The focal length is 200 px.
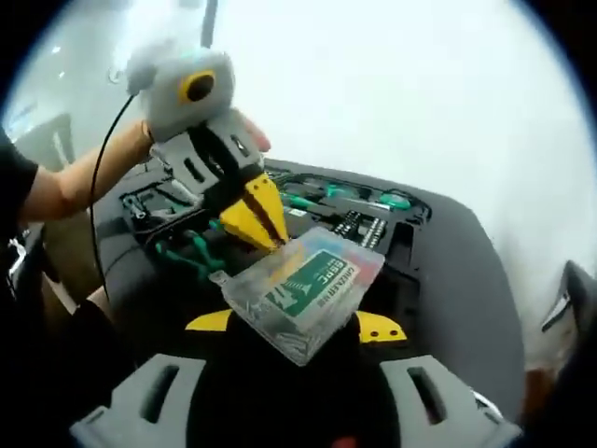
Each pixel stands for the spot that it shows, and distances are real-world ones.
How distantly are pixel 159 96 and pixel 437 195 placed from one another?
0.618m

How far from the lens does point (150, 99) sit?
86 mm

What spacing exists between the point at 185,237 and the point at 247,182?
12.0 centimetres

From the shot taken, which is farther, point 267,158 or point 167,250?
point 267,158

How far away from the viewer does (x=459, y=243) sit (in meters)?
0.236

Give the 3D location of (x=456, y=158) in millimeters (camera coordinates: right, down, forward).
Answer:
(484, -197, 427)

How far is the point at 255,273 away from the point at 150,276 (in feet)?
0.378

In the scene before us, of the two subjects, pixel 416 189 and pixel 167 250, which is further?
pixel 416 189

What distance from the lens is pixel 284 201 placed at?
0.317m

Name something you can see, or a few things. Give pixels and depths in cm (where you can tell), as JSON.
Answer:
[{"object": "black toolbox", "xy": [448, 261], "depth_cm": 19.1}, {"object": "clear plastic parts box", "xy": [303, 287]}]

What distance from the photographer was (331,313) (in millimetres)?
114

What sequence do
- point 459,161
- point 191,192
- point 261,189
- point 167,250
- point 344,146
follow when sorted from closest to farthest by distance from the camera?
point 191,192 → point 261,189 → point 167,250 → point 459,161 → point 344,146

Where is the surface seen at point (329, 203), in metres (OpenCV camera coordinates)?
(0.053, -0.033, 0.313)

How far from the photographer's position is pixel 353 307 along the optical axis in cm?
12.0

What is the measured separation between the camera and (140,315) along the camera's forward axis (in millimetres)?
111

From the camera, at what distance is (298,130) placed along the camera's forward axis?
69.7cm

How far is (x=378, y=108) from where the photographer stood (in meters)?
0.509

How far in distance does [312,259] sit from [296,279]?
24 mm
